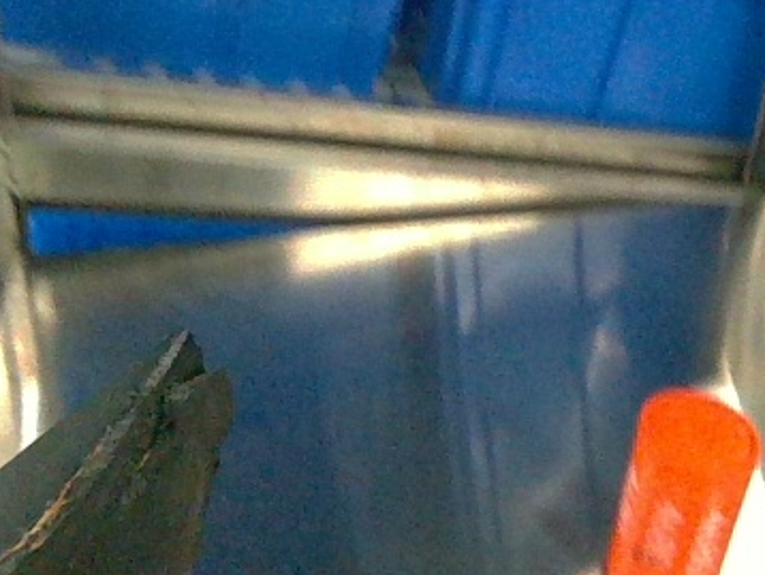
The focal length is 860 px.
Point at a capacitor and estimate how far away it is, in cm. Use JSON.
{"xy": [684, 505], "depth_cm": 32.2}
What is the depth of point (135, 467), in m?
0.079
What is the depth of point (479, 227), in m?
0.666
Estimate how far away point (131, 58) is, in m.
0.653
